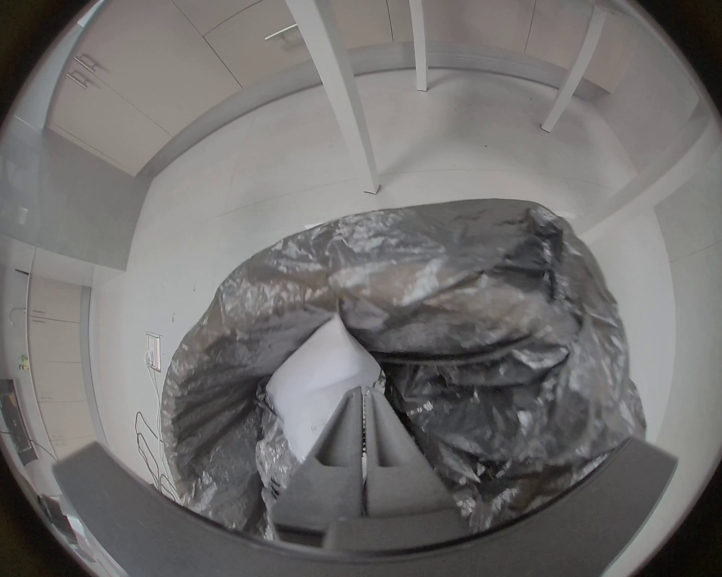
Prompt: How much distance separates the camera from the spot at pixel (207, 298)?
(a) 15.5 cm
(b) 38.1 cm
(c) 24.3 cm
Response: (b) 38.1 cm

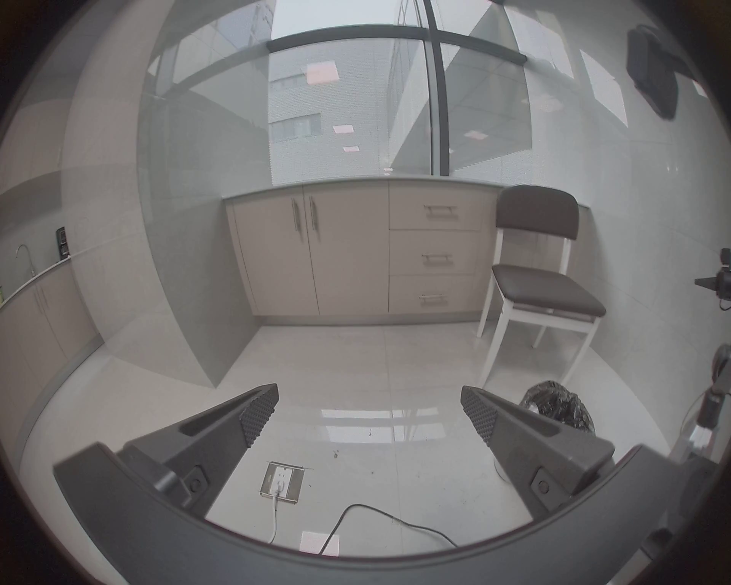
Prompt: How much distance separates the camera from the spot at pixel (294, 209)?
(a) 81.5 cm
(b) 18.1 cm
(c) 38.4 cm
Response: (a) 81.5 cm

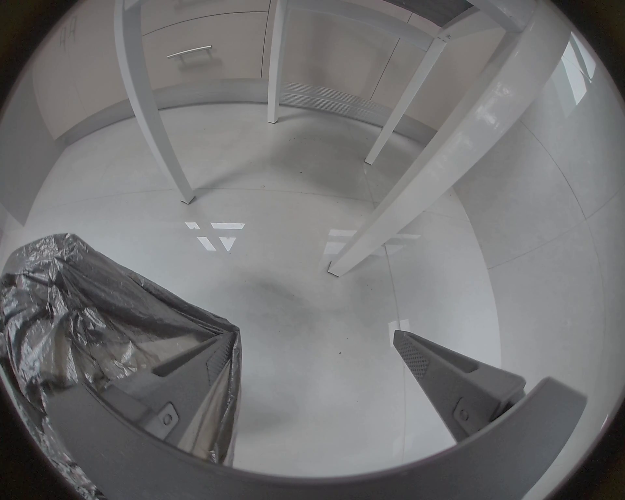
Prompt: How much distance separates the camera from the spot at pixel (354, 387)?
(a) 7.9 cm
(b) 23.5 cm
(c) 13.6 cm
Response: (b) 23.5 cm

